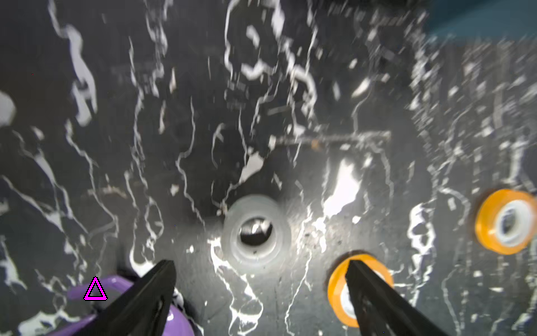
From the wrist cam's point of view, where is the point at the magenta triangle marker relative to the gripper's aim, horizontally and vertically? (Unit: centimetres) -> You'd go 11.1 cm to the left and 3.7 cm down.
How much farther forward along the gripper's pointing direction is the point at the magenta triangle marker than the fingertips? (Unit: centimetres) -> About 1.4 cm, forward only.
